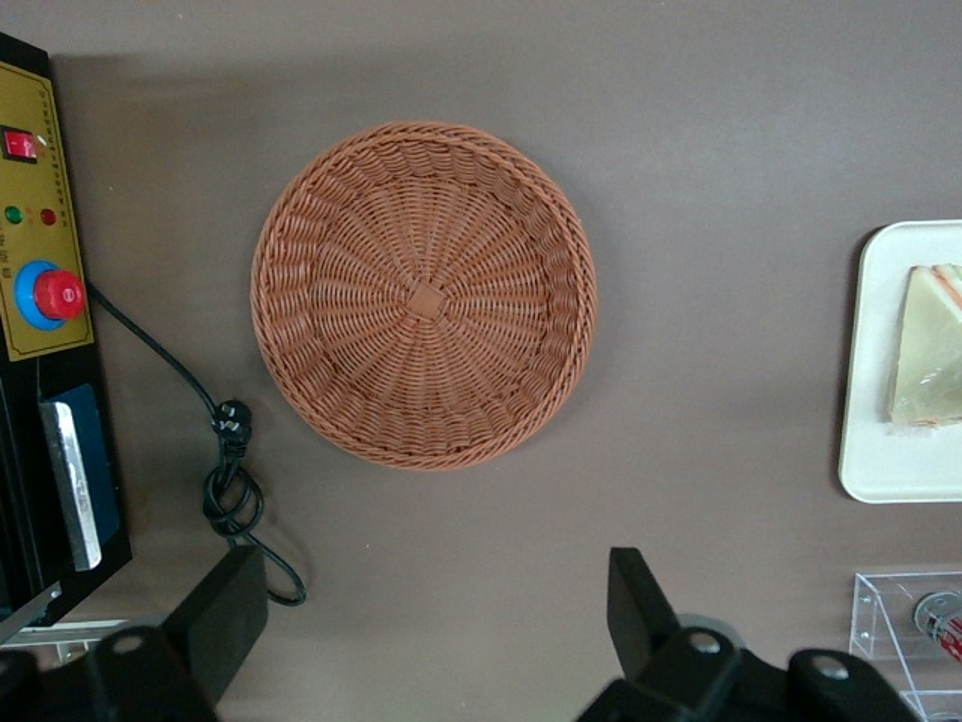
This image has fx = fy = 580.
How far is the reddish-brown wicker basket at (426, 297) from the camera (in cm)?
48.6
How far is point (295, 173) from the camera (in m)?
0.524
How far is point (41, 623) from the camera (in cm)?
49.2
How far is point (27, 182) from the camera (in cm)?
47.2
